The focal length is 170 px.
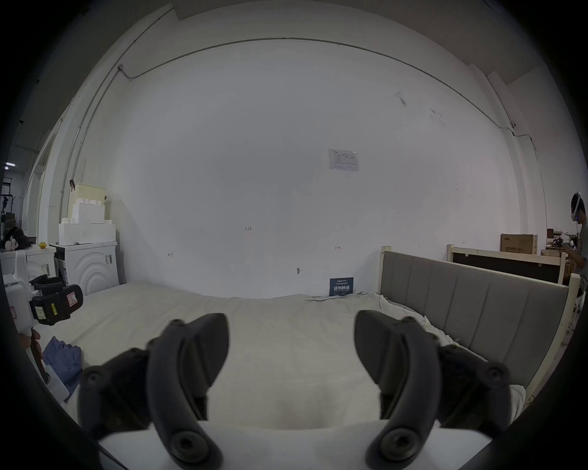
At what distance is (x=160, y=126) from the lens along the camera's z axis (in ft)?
3.529

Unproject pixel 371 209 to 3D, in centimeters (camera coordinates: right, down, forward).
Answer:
(56.1, -19.1, 117.6)

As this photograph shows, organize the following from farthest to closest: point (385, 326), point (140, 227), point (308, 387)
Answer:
point (140, 227) > point (308, 387) > point (385, 326)

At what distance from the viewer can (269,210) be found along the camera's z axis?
1142 millimetres

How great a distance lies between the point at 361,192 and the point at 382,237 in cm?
36.5

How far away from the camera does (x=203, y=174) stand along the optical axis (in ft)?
3.649

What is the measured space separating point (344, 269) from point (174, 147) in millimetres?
1648

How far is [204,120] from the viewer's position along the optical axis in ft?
3.595

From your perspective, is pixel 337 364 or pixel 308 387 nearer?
pixel 308 387

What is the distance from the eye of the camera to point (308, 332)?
0.668 m

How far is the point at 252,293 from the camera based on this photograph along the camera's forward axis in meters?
1.139

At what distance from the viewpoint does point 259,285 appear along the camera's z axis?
1142mm

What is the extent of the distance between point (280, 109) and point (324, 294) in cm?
143.4

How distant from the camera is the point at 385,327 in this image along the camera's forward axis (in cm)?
7.4

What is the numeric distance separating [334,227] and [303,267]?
343 millimetres

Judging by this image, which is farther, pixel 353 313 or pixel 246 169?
pixel 246 169

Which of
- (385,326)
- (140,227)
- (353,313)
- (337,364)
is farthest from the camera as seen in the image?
(140,227)

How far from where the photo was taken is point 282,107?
112.4cm

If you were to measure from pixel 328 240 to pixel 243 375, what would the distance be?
3.090 feet

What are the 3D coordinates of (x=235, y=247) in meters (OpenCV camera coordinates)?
(-0.398, 0.083, 1.133)

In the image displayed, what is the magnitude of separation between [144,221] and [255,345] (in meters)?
1.330

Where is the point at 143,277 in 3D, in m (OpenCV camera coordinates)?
(-1.289, 0.362, 1.097)

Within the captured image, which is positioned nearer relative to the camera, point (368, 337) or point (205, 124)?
point (368, 337)
